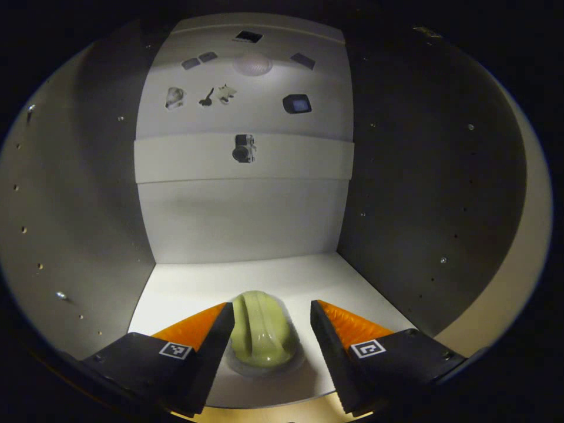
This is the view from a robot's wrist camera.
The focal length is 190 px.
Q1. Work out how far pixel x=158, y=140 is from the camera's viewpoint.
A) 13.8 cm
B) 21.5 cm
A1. B) 21.5 cm

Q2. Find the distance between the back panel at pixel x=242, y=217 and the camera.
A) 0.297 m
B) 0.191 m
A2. A) 0.297 m

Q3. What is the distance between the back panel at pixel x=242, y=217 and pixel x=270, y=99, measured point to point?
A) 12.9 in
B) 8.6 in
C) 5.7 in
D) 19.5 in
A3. B) 8.6 in

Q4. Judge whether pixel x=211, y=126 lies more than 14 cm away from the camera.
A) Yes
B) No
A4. A) Yes

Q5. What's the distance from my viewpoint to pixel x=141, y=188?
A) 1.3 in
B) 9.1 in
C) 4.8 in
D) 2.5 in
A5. B) 9.1 in

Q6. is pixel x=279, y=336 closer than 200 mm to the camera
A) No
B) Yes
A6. B) Yes

